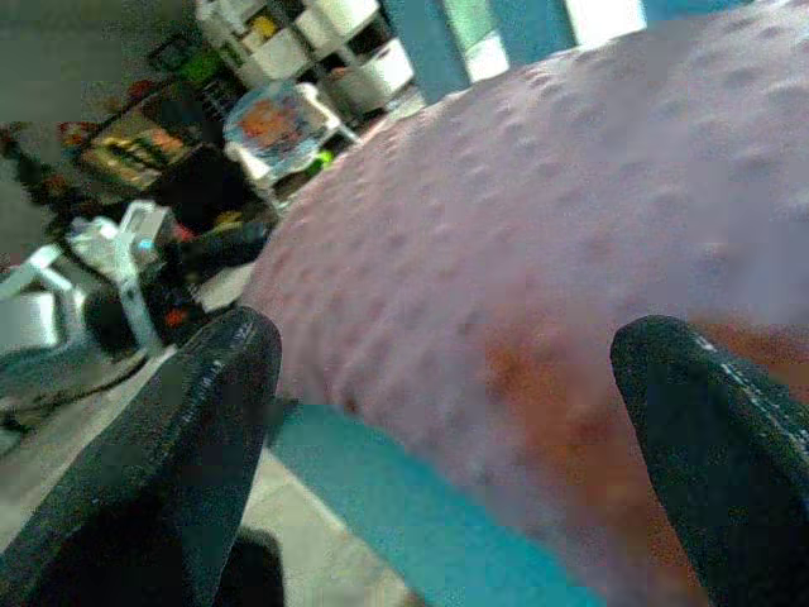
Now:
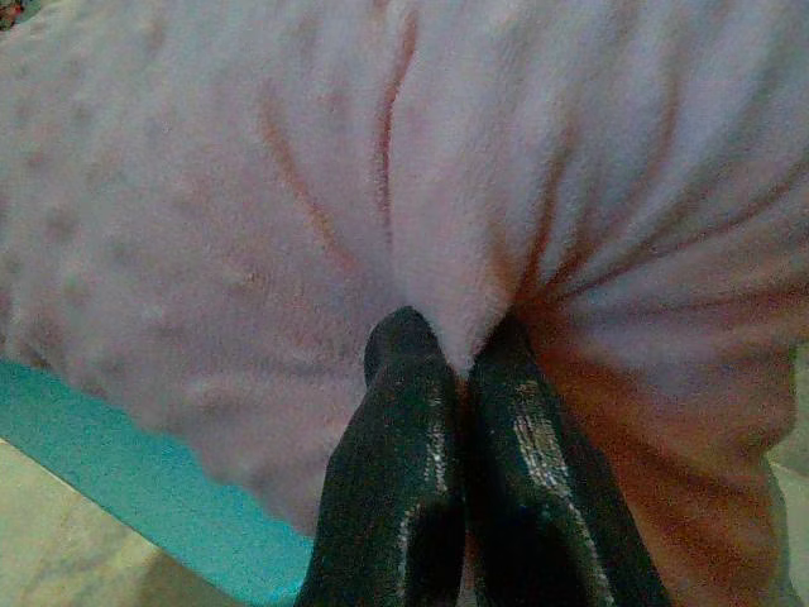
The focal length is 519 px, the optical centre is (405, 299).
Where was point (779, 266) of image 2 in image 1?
out of view
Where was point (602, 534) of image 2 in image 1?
on the gripper
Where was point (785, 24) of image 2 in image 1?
out of view
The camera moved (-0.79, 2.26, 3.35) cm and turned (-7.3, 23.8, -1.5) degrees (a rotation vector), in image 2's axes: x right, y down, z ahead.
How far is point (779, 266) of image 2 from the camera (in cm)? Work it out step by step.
Match in image 1: out of view, so can't triangulate
Estimated depth ≈ 9.0 cm
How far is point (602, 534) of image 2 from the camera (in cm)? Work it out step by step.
Match in image 1: it moves with the camera, so can't triangulate
Estimated depth ≈ 5.7 cm
